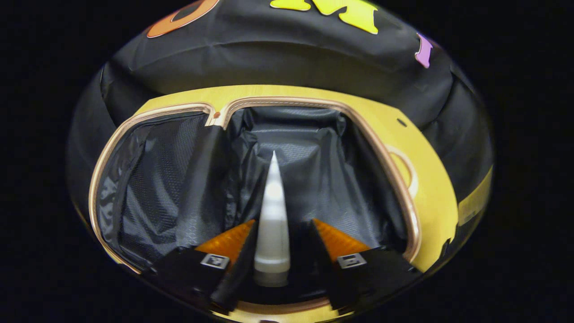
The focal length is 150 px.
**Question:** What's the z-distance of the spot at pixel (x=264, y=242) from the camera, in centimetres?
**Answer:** About 10.8 centimetres

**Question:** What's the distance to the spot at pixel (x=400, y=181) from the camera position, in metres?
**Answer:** About 0.130 metres

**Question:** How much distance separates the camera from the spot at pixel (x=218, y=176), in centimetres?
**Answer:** About 13.4 centimetres

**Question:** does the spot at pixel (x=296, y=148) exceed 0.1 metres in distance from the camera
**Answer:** Yep

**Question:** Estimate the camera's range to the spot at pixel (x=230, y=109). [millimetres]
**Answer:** About 183 millimetres

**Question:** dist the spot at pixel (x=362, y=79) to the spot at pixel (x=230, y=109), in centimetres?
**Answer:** About 44.2 centimetres

